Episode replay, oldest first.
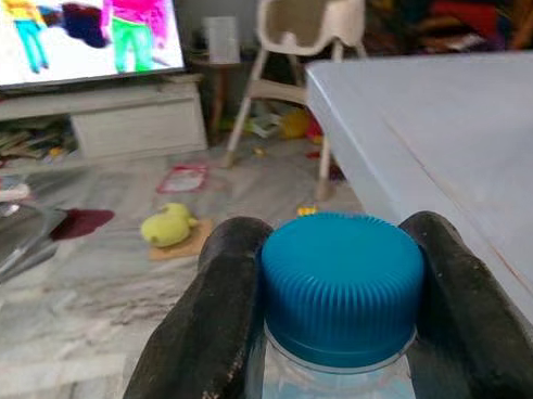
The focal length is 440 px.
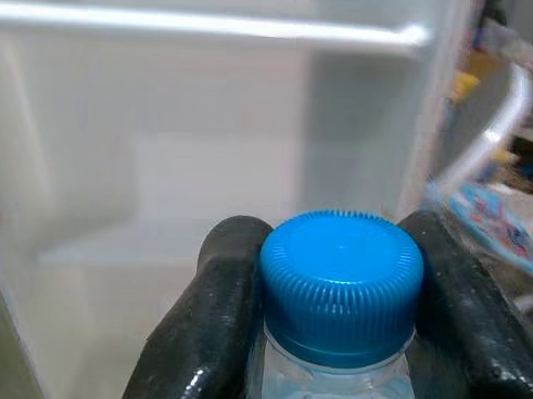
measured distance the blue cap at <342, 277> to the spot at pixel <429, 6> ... 29.6 centimeters.
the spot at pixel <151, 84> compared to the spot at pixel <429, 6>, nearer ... The spot at pixel <429, 6>.
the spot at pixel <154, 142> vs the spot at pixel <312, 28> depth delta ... 12.1 centimeters.
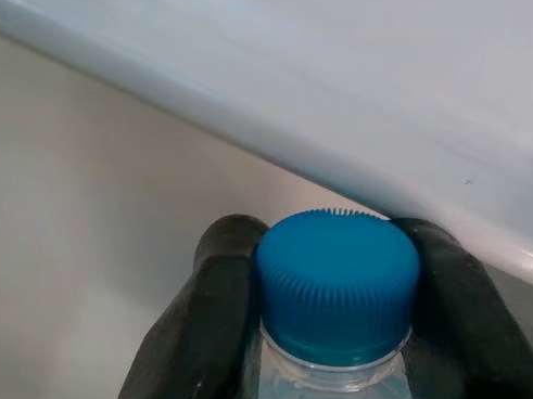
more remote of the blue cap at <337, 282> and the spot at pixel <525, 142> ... The spot at pixel <525, 142>.
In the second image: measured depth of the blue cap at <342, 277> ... 7.0 centimeters.
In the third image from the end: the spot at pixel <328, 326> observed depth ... 7.1 centimeters.
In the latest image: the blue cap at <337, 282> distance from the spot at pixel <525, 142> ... 7.6 centimeters.
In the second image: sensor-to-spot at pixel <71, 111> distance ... 41.4 centimeters.
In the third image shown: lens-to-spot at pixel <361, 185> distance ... 8.6 centimeters.
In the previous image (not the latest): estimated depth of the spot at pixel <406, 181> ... 36.6 centimeters.
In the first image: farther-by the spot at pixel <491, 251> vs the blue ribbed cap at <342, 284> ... 15.3 centimeters.
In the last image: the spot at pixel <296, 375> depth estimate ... 7.9 centimeters.
